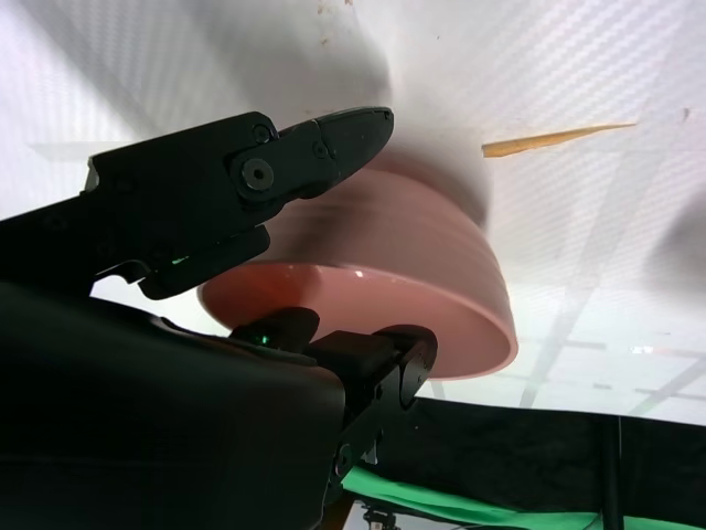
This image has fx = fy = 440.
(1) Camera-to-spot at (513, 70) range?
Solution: 125 mm
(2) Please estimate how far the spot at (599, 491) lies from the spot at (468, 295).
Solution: 657 mm
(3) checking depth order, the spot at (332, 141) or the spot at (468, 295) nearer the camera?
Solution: the spot at (332, 141)
